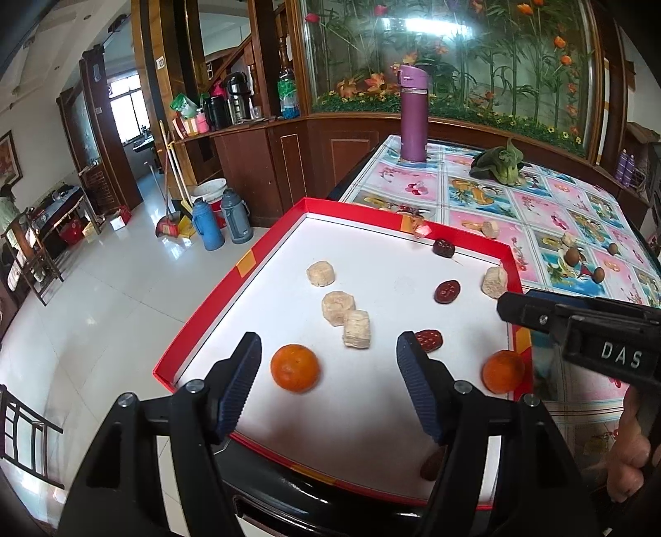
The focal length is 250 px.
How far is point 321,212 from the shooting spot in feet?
1.026

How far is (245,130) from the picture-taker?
1.250m

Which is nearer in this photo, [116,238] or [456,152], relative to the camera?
[456,152]

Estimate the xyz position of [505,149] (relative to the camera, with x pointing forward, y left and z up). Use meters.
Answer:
(0.366, -0.348, 0.241)

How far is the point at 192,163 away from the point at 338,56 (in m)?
1.316

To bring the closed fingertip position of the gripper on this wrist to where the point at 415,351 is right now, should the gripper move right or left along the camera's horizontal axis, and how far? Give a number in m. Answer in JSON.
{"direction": "right", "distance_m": 0.036}

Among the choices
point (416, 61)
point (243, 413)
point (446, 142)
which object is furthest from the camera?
point (416, 61)

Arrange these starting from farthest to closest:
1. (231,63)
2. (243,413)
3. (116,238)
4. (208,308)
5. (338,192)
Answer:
(116,238), (231,63), (338,192), (208,308), (243,413)

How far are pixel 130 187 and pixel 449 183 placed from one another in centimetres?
363.0

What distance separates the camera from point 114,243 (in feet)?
6.410

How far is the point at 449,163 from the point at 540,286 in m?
0.384

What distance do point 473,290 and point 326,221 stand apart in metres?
0.191

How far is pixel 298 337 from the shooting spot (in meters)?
0.198

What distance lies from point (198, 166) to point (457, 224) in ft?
6.538

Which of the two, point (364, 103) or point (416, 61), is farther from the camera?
point (364, 103)

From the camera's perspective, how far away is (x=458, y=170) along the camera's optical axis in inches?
18.29

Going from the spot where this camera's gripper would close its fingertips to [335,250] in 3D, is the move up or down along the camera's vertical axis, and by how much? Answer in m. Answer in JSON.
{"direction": "up", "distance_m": 0.058}

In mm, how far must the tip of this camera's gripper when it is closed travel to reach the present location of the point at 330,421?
66

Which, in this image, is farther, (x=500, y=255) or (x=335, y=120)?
(x=335, y=120)

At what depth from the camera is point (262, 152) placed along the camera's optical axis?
1.332 m

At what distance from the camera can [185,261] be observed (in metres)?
1.556

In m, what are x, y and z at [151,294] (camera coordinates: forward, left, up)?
(1.341, 1.127, -0.140)

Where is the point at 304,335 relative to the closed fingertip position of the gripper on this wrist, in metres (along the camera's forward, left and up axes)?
(0.068, 0.018, -0.016)

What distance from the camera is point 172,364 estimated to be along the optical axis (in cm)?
16.2

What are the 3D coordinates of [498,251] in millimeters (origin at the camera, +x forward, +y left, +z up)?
(244, -195, 24)

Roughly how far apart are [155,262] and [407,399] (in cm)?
197.9

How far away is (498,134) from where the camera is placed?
941 millimetres
